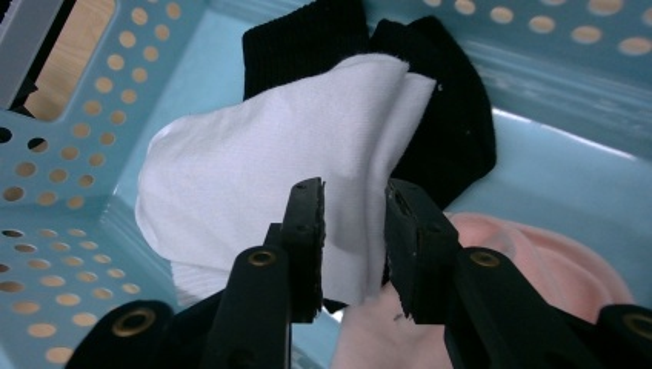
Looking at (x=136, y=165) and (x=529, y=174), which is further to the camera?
(x=136, y=165)

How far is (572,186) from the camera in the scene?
0.430 ft

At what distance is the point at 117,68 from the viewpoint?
19.4cm

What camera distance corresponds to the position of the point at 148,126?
0.222m

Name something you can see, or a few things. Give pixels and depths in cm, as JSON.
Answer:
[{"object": "black sock", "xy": [452, 131], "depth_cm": 12.9}, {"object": "white sock", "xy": [269, 177], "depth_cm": 12.5}]

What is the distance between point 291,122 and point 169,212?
81 mm

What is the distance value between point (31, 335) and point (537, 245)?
194 millimetres

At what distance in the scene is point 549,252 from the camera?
0.402 ft

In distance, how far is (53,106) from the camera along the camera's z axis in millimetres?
274

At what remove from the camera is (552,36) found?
0.126 m

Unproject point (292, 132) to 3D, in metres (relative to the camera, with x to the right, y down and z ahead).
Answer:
(-0.012, -0.019, 0.127)

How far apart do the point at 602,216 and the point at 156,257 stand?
224 millimetres

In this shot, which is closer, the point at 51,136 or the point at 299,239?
the point at 299,239

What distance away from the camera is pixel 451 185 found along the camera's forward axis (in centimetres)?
14.0

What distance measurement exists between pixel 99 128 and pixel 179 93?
0.052 metres

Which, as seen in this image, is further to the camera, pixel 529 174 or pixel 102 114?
pixel 102 114

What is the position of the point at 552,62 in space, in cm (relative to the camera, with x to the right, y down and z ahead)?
(9.4, -5.0, 13.7)

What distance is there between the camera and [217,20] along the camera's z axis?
21.6 cm
